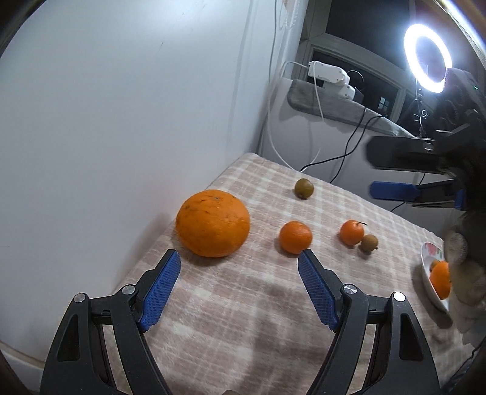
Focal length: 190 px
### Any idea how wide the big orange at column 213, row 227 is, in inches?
2.6 inches

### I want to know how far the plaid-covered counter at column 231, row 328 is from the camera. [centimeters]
12.4 centimeters

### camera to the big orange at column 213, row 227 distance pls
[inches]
6.0 inches

